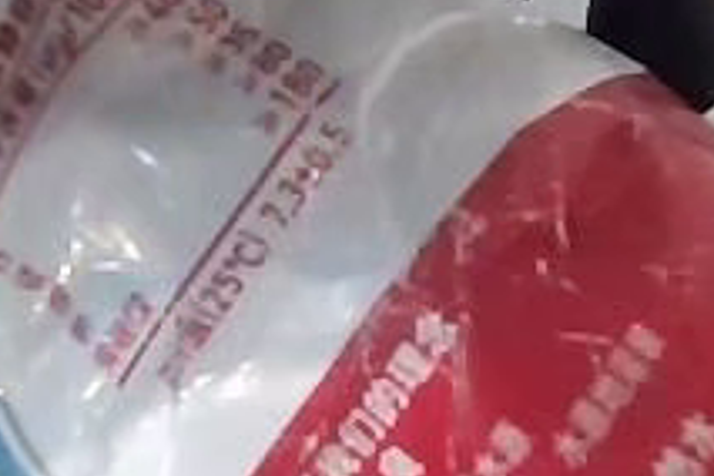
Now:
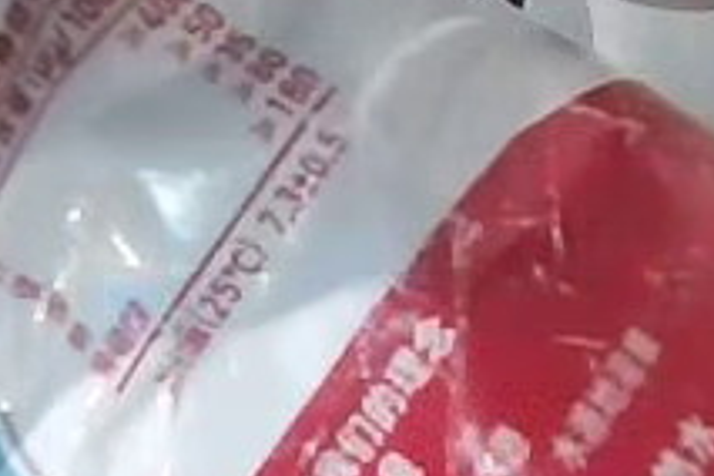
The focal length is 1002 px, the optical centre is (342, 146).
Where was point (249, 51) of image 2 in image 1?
moved
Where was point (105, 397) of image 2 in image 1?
moved
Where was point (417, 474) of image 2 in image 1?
moved
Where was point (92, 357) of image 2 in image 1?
moved
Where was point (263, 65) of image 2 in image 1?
moved
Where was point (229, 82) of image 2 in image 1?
moved
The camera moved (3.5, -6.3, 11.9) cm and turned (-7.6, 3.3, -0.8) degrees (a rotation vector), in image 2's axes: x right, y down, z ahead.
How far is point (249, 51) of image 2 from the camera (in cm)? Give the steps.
In image 1: it moved, so can't triangulate
Depth by eye: about 7.3 cm
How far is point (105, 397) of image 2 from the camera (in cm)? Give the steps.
In image 1: it moved, so can't triangulate
Depth by eye: about 7.0 cm
